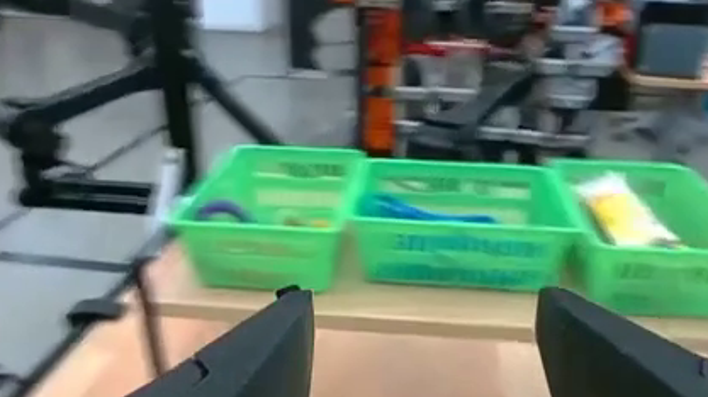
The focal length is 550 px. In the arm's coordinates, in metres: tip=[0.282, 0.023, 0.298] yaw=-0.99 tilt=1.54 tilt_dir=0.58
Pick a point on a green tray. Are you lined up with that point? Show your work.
Green tray: pixel (287, 182)
Where the gripper would land if it went straight down: below the picture
Gap right in the picture ~ -0.082 m
Gap up in the picture ~ 0.362 m
Picture right, in the arm's axes = (cos(yaw), sin(yaw)) = (cos(-0.99), sin(-0.99)) = (0.549, -0.836)
Picture up, in the arm's axes = (-sin(yaw), cos(yaw)) = (0.836, 0.549)
Move = gap right * picture right + gap up * picture up = -0.082 * (0.549, -0.836) + 0.362 * (0.836, 0.549) = (0.258, 0.267) m
Goal = tip + move = (0.282, 0.023) + (0.258, 0.267) = (0.540, 0.290) m
Length of the move = sqrt(0.258**2 + 0.267**2) = 0.371 m
Lined up (within 0.02 m)? 0.371 >= 0.02, so no
